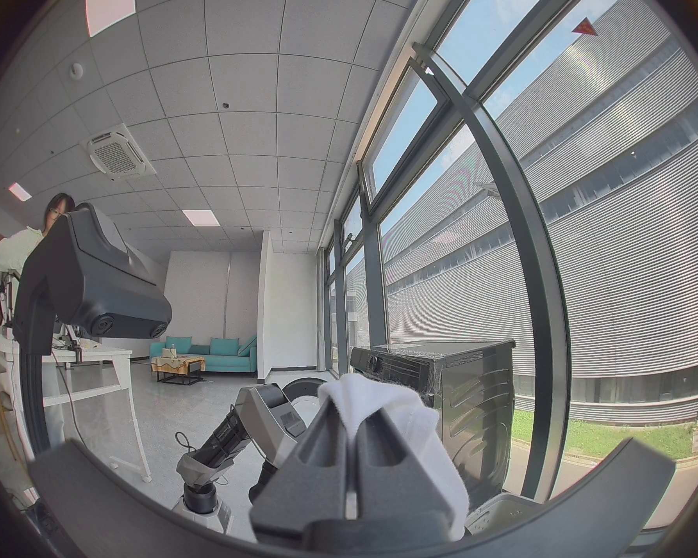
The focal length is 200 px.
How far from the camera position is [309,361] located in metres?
5.147

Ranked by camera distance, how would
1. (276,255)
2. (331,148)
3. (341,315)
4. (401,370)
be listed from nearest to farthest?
(401,370) < (331,148) < (341,315) < (276,255)

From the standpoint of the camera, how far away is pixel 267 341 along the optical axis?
4.633m

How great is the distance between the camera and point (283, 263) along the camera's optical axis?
18.199 ft

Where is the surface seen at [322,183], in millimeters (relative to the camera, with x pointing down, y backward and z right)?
(-1463, -2936, -402)

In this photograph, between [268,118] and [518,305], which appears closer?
[518,305]

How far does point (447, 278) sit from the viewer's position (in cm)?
111.8

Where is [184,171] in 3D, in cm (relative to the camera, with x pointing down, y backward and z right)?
(-158.5, -228.6, -242.7)

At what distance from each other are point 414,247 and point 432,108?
3.495 ft

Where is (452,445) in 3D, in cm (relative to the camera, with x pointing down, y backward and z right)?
(44.2, -40.9, 27.4)

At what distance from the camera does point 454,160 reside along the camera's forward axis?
1.050 meters

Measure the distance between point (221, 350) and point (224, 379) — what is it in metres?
0.865

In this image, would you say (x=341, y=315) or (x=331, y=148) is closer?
(x=331, y=148)

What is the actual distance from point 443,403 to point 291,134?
2.703 meters

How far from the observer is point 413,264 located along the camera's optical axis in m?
1.508

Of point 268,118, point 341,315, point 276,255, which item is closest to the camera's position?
point 268,118

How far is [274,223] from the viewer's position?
4055 mm

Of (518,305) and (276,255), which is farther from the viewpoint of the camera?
(276,255)

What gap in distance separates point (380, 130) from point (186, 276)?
231.95 inches

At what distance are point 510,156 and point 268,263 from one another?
4.864m

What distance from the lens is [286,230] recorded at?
4407mm

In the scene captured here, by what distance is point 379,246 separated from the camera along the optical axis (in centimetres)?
214.3

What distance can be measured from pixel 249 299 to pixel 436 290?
517.2 centimetres
